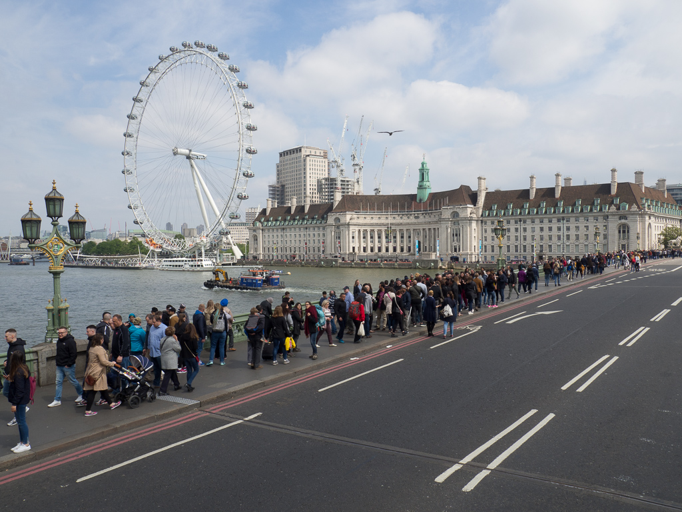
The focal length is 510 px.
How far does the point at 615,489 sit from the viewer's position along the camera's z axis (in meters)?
7.38

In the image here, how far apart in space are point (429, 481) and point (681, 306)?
2481 cm

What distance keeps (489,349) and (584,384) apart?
4.62 m

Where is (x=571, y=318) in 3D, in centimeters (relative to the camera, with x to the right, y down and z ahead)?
(1057, 286, 2333)

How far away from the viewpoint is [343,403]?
37.7 ft

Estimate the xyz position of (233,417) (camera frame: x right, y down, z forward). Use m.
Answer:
(-2.29, 3.44, 10.83)

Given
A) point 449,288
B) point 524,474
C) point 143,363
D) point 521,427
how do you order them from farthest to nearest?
point 449,288
point 143,363
point 521,427
point 524,474

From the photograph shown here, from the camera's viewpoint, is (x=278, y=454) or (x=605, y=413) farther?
(x=605, y=413)

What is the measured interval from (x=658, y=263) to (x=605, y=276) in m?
29.4

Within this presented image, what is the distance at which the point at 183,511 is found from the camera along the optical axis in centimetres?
702

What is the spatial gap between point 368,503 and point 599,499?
3.23 meters

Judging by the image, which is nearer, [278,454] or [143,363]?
[278,454]

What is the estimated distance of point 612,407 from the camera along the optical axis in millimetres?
10883

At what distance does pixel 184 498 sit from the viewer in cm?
735

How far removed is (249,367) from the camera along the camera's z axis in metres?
14.9

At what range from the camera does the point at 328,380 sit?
44.8 feet

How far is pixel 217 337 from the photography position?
15055 millimetres

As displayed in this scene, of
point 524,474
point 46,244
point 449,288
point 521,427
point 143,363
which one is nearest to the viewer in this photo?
point 524,474

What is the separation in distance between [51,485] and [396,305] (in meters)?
13.7

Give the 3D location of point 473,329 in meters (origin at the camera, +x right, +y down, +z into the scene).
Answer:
(5.53, 3.08, 21.23)

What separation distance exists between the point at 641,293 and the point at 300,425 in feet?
98.8

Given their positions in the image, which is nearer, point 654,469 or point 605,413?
point 654,469

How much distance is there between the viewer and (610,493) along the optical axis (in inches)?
287
